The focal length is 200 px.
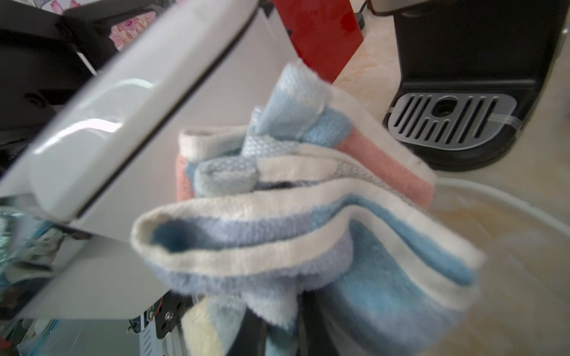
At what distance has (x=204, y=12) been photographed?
0.242 feet

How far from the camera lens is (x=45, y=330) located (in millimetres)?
567

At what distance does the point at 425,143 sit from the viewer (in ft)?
0.69

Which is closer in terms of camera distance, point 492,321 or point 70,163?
point 70,163

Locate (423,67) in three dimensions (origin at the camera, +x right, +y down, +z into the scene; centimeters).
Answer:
(17.0, -11.3, 23.3)

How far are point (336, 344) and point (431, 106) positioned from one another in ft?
0.82

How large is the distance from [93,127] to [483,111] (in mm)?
294

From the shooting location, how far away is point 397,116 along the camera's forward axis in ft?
0.81

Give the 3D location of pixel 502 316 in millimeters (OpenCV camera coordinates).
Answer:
(160, 97, 142)

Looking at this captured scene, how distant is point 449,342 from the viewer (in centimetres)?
15.0

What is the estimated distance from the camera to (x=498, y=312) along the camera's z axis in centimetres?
14.4

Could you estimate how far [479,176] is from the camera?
7.41 inches

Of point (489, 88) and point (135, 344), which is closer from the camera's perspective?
point (489, 88)

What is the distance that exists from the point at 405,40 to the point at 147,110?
0.27 metres

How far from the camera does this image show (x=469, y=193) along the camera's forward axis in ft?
0.61

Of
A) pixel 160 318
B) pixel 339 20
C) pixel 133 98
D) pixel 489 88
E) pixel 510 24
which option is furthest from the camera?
pixel 339 20
